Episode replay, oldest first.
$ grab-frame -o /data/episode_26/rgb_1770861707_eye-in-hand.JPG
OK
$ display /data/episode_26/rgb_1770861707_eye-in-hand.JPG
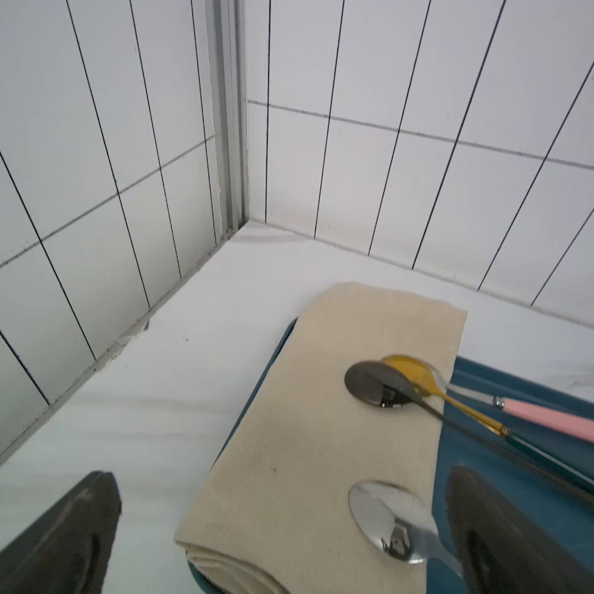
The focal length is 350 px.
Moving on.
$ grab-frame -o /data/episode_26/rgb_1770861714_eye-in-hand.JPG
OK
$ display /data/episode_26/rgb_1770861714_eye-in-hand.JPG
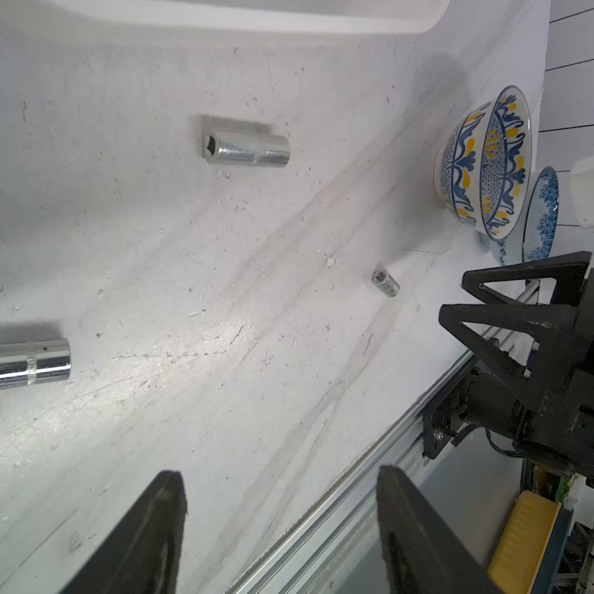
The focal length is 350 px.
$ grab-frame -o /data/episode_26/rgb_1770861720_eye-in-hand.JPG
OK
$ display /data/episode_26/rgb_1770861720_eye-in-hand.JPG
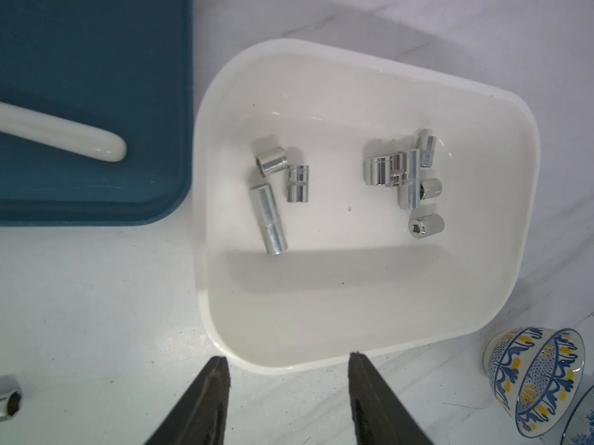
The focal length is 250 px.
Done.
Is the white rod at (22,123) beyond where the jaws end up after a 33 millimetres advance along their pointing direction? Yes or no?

yes

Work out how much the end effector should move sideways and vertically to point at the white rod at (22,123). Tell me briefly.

Approximately 129 millimetres to the left and 73 millimetres up.

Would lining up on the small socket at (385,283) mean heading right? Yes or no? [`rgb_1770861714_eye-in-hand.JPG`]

yes

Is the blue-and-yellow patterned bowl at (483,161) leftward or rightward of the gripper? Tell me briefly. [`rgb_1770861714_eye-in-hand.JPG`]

For the blue-and-yellow patterned bowl at (483,161), it's right.

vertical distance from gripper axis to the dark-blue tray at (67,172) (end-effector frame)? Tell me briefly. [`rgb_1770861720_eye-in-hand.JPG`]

Move 46 millimetres up.

